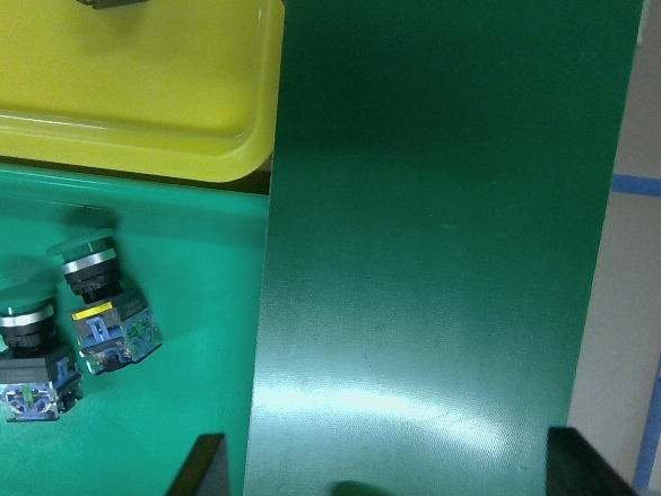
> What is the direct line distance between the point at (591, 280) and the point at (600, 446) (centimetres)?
14.5 cm
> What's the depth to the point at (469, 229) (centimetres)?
23.3 cm
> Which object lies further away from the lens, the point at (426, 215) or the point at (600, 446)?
the point at (600, 446)
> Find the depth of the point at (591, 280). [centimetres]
22.9 cm
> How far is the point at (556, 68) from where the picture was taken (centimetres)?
21.9 cm
